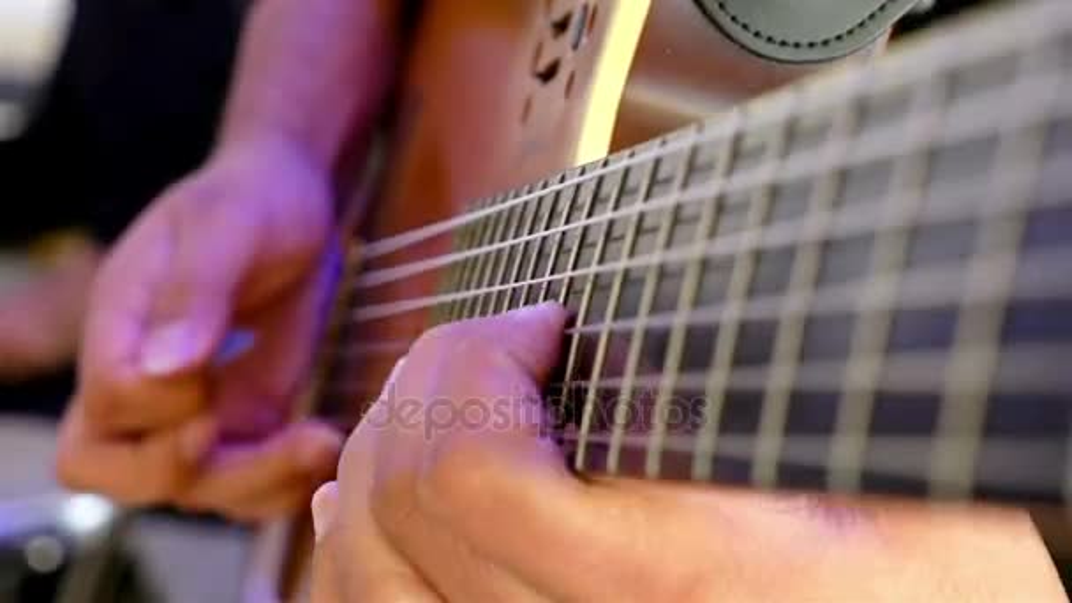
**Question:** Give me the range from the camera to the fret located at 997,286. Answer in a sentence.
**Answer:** In this image, the depth of the fret located at 997,286 is roughly 21.1 cm.

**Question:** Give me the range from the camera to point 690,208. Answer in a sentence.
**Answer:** In this image, the depth of point 690,208 is roughly 24.9 cm.

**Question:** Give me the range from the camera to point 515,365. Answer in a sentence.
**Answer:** In this image, the depth of point 515,365 is roughly 26.9 cm.

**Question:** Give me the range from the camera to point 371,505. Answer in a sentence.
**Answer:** In this image, the depth of point 371,505 is roughly 28.4 cm.

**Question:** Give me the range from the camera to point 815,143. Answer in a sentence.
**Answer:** In this image, the depth of point 815,143 is roughly 23.2 cm.

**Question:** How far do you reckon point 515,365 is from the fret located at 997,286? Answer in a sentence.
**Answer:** Measured in 3D, the distance from point 515,365 to the fret located at 997,286 is 7.9 cm.

